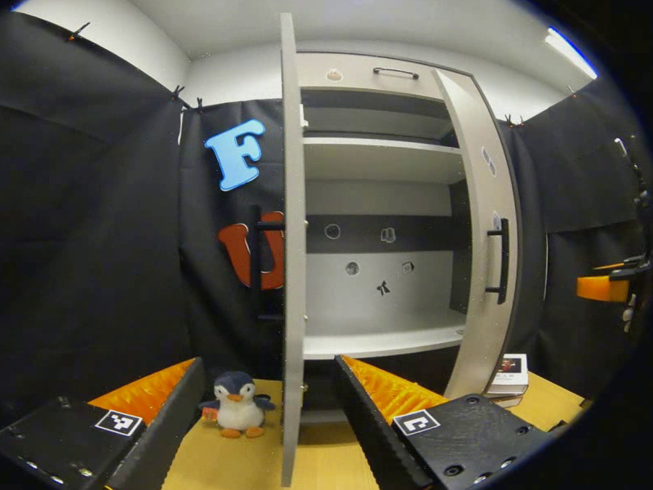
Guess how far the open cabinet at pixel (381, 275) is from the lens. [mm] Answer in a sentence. Measured from the camera, the open cabinet at pixel (381, 275) is 732 mm away.
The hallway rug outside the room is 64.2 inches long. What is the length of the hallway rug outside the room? 64.2 inches
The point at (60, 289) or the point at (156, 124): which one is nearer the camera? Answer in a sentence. From the camera's viewpoint, the closer of the point at (60, 289) and the point at (156, 124) is the point at (60, 289).
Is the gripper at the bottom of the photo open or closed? Open
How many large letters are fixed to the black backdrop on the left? Two
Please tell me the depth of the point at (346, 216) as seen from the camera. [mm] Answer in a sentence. Along the camera's viewing axis, the point at (346, 216) is 719 mm out.
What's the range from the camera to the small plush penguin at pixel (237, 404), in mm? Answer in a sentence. From the viewpoint of this photo, the small plush penguin at pixel (237, 404) is 552 mm away.
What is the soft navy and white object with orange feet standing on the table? A plush penguin
